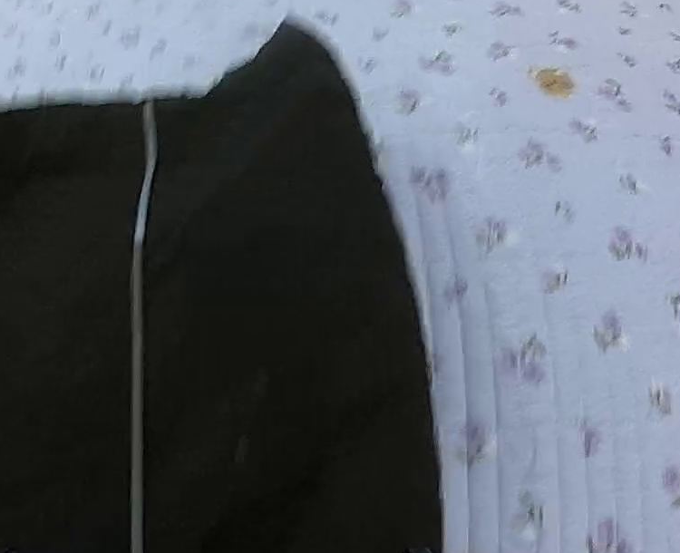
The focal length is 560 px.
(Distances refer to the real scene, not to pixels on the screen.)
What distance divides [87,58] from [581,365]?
354 mm

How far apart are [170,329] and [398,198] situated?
0.464 feet

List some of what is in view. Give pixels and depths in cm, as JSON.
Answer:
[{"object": "light blue quilt", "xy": [669, 257], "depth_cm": 23.4}]

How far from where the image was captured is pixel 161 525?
126mm

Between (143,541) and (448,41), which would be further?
(448,41)

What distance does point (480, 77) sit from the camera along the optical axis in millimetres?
289

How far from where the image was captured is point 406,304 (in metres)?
0.168

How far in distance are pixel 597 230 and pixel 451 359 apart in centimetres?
9.6

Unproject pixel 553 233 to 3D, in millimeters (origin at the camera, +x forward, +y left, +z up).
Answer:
(243, -98, 23)

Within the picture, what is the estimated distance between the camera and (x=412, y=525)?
136mm

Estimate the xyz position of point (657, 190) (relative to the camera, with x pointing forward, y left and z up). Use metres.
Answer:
(0.250, -0.162, 0.052)

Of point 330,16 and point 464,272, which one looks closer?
point 464,272

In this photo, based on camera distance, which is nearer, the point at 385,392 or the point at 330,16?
the point at 385,392

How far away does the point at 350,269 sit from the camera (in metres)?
0.166

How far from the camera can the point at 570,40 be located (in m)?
0.300

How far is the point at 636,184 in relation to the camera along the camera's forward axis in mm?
252

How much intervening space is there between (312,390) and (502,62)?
237 mm

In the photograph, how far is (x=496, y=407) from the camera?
0.213 meters
